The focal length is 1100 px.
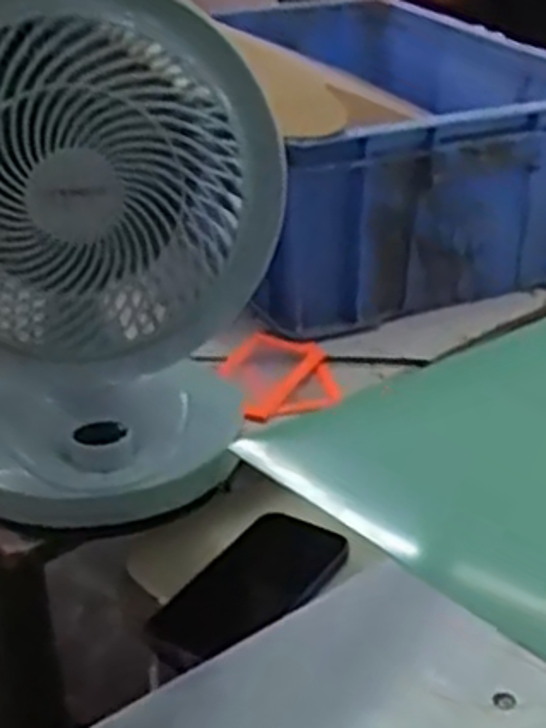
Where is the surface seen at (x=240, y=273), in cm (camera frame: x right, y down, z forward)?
(-1.8, -5.1, 63.6)

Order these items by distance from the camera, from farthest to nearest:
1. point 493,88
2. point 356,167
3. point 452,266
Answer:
point 493,88
point 452,266
point 356,167

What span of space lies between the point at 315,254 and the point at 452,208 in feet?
0.406

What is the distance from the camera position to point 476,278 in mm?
950

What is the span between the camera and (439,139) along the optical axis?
85.1cm

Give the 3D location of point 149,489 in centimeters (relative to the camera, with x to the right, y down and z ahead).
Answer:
(-7.3, 7.4, 64.8)

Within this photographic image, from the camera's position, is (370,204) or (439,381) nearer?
(439,381)

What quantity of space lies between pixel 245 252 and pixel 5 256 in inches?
5.15

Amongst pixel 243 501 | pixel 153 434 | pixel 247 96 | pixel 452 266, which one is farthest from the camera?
pixel 452 266

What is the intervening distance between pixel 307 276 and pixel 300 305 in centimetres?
2.6

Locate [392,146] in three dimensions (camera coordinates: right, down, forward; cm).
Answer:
(9.0, -16.1, 83.4)

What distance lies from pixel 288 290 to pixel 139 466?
0.259 meters

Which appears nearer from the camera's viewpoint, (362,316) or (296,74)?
(296,74)

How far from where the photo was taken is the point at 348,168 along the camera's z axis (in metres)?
0.825

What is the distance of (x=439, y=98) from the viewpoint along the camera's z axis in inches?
45.84

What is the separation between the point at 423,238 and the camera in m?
0.895

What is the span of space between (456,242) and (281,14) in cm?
39.6

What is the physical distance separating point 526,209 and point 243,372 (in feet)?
0.941

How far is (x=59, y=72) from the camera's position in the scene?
0.582m

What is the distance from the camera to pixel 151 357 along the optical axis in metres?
0.658

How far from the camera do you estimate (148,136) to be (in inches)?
23.41

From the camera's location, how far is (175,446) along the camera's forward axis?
2.212 feet
